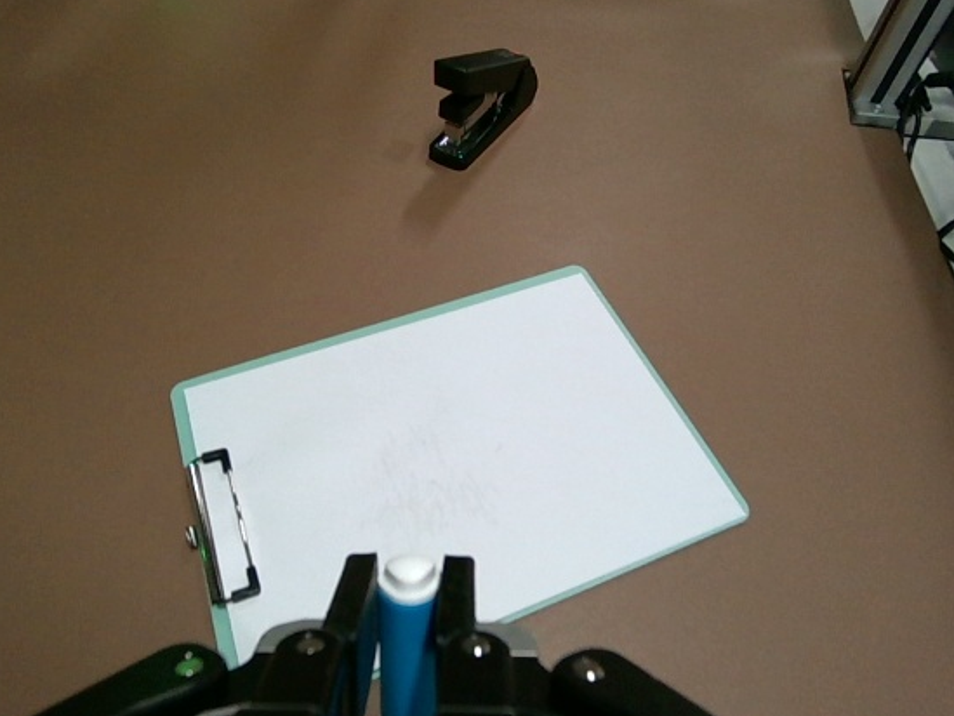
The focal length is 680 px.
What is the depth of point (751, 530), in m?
0.396
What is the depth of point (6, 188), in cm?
56.2
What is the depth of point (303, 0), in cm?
76.0
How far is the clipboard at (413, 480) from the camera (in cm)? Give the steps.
Real span: about 30.8 cm
Opposite edges: (199, 544), (676, 403)
Span in pixels = sqrt((676 - 199)^2 + (544 - 403)^2) = 497 px
Depth = focal length * real span / span in pixels = 680 * 30.8 / 497 = 42.1 cm
